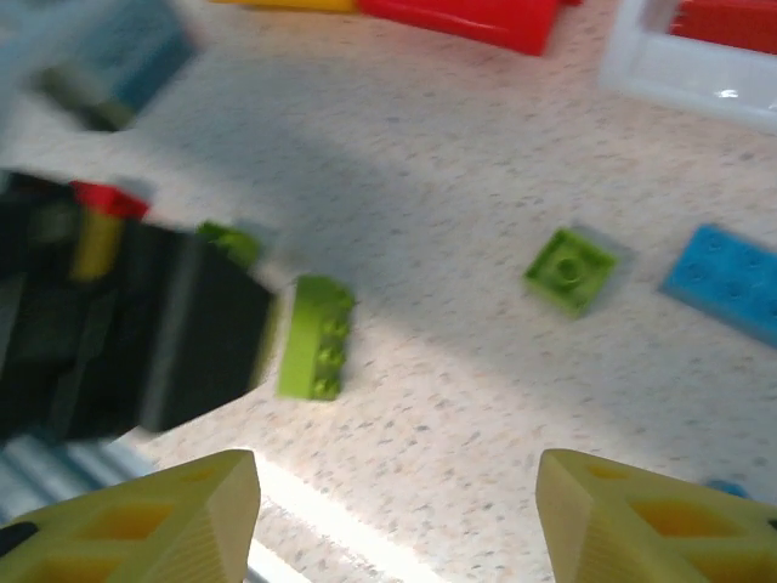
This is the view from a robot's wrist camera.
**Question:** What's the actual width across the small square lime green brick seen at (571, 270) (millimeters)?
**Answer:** 32 mm

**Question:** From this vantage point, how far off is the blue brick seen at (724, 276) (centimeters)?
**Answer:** 20.6 cm

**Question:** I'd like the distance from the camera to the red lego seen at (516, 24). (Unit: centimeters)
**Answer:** 24.6 cm

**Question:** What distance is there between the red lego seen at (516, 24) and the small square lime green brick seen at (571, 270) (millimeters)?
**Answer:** 133 mm

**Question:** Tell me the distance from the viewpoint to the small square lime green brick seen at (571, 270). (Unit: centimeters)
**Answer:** 22.4 cm

